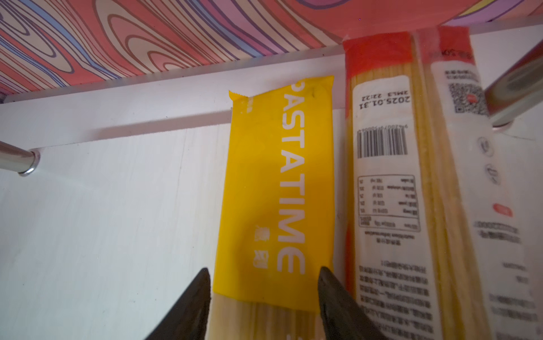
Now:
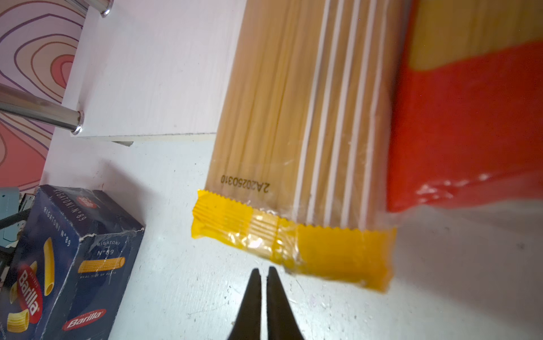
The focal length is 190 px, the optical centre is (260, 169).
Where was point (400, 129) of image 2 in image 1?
moved
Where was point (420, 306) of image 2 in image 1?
out of view
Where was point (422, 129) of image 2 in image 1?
moved
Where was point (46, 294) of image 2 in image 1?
out of view
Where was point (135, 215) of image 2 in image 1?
out of view
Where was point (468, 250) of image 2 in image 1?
out of view
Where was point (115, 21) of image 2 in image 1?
[41, 189]
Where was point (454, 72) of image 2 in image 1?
moved
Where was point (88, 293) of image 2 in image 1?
out of view
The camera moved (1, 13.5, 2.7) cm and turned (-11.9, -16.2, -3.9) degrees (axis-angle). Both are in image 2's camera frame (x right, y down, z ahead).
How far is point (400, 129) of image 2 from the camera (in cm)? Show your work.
In image 1: it moved, so can't triangulate
Depth by eye: about 6.7 cm
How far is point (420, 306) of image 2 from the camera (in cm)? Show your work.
In image 1: out of view, so can't triangulate
Depth by eye: about 11.8 cm
